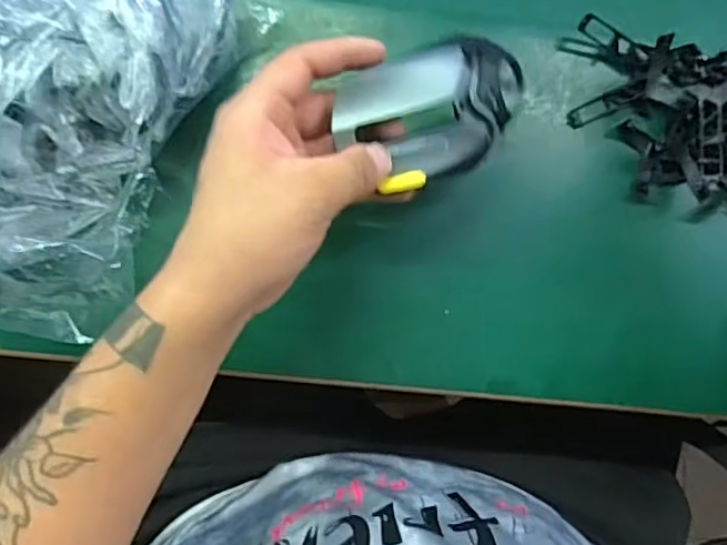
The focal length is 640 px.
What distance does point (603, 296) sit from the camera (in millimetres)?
435

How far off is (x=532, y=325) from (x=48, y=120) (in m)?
0.320

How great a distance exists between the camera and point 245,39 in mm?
401

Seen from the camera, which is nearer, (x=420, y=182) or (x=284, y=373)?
(x=420, y=182)

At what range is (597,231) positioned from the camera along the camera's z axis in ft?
1.420

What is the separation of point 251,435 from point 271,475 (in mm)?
107

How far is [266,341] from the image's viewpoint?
39.8cm

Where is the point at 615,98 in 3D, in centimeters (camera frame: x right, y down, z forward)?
(16.8, -11.6, 42.3)

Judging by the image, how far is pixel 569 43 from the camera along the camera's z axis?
43.0cm

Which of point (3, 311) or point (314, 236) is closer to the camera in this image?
point (314, 236)

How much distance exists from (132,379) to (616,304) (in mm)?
315

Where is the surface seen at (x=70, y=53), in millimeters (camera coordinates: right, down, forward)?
(-150, -112, 332)

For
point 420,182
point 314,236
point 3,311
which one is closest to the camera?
point 314,236

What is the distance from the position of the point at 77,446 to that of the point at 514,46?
0.355 m

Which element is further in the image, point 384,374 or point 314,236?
point 384,374

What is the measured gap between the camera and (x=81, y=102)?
356 millimetres

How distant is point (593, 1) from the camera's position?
434mm

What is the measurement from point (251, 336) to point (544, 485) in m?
0.324

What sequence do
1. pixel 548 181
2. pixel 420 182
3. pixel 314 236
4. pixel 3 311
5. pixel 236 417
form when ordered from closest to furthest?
pixel 314 236 → pixel 420 182 → pixel 3 311 → pixel 548 181 → pixel 236 417

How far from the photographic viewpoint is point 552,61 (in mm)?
430

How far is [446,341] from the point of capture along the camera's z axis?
42.4 centimetres

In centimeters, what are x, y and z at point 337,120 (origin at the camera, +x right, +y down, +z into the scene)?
(-1.3, -7.8, 32.7)

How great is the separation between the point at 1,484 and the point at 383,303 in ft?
0.755
